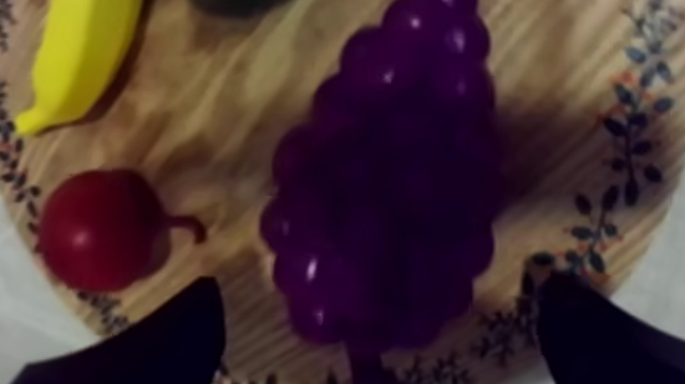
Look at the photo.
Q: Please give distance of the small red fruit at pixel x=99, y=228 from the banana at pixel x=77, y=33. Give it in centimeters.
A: 7.3 centimeters
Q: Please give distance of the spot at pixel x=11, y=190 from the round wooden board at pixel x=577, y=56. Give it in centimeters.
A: 26.5 centimeters
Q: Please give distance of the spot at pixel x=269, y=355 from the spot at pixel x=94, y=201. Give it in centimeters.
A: 9.8 centimeters
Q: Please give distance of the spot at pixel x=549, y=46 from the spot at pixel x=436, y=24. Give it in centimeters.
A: 4.8 centimeters
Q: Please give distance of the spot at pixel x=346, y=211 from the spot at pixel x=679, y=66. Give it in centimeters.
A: 12.3 centimeters
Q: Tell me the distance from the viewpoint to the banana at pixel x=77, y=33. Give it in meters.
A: 0.152 meters
